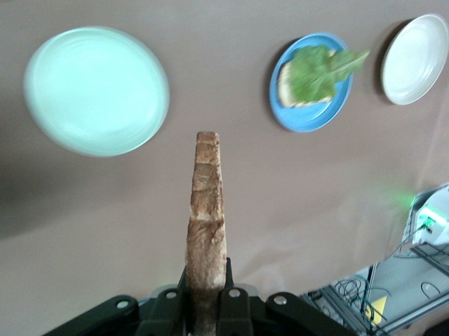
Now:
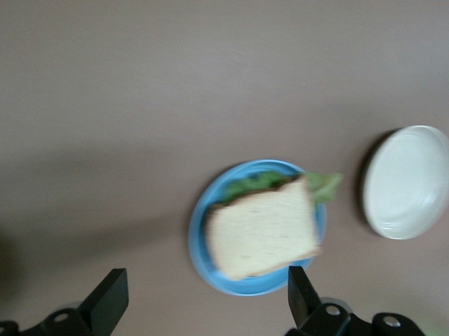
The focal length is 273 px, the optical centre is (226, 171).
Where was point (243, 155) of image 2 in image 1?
[306, 30]
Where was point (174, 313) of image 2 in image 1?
[254, 142]
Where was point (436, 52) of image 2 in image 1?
out of view
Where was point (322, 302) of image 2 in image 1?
on the gripper
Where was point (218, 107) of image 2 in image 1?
out of view
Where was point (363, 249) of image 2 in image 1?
[373, 113]
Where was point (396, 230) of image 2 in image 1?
[398, 99]
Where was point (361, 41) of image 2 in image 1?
out of view
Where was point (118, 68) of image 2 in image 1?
out of view
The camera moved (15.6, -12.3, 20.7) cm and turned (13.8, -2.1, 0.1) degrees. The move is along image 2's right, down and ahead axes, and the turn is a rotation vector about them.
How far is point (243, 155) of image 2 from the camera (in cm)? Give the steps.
Match in image 1: (306, 30)
Lens distortion: small
With the camera's turn undone = (306, 30) rotated by (-13.8, 2.1, -0.1) degrees = (309, 104)
Shift in x = 309 − 243 = 66 px
Pixels from centre = 309 − 226 = 83 px
Depth = (focal length × move right − pixels from centre × move ahead) ÷ shift = (273 × 15.6 − 83 × 20.7) ÷ 66 = (4258.8 − 1718.1) ÷ 66 = 2540.7 ÷ 66 = 38.5 cm
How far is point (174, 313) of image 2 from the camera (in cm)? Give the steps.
Match in image 1: (254, 142)
Lens distortion: small
With the camera's turn undone = (254, 142) rotated by (-13.8, 2.1, -0.1) degrees = (264, 208)
Shift in y = 208 − 313 = -105 px
Pixels from centre = 208 − 171 = 37 px
Depth = (focal length × move down − pixels from centre × move ahead) ÷ shift = (273 × (-12.3) − 37 × 20.7) ÷ (-105) = (-3357.9 − 765.9) ÷ (-105) = -4123.8 ÷ (-105) = 39.3 cm
